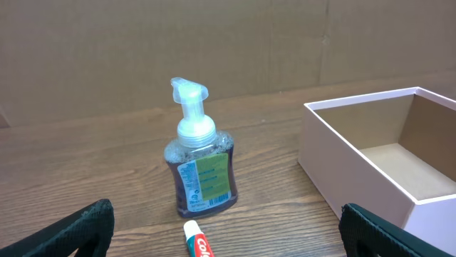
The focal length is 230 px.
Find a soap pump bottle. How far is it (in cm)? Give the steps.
Position in the image: (198, 153)
Edges: (165, 149), (233, 143)
Size in pixels = sqrt((233 - 165)^2 + (149 - 143)^2) = 68 px
True size ≈ 7.8 cm
Distance = focal length * true size / size in pixels = 230 * 7.8 / 68 = 26.4 cm
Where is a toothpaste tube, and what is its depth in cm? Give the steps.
Position in the image: (197, 245)
Edges: (186, 242), (205, 237)
Size in pixels = sqrt((205 - 186)^2 + (242 - 237)^2) = 20 px
True size ≈ 2.1 cm
Distance = focal length * true size / size in pixels = 230 * 2.1 / 20 = 24.1 cm
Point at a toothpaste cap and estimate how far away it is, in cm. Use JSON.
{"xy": [192, 229], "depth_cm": 26.2}
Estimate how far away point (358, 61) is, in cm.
64.1
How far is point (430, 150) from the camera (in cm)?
34.2
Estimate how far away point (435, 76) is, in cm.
65.3
